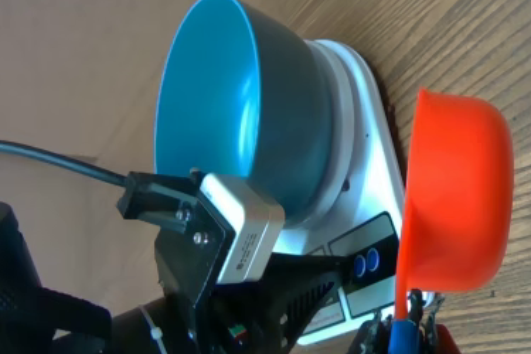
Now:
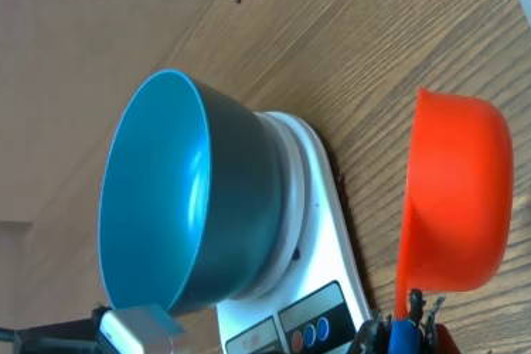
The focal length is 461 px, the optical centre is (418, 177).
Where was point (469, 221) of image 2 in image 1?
moved
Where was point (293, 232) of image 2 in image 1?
[343, 164]
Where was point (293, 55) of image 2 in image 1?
out of view
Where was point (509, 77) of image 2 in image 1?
out of view
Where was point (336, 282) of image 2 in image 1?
[386, 213]
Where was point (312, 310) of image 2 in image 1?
[362, 241]
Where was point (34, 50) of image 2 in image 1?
out of view
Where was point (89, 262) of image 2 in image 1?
hidden
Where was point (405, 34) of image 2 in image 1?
out of view
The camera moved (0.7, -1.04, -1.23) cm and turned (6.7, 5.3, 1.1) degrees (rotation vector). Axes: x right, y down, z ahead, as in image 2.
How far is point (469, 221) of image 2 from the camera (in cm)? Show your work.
Same point in image 1: it moved, so can't triangulate
Estimated depth ≈ 11.9 cm
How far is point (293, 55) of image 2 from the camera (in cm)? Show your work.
Same point in image 1: out of view, so can't triangulate
Estimated depth ≈ 40.0 cm
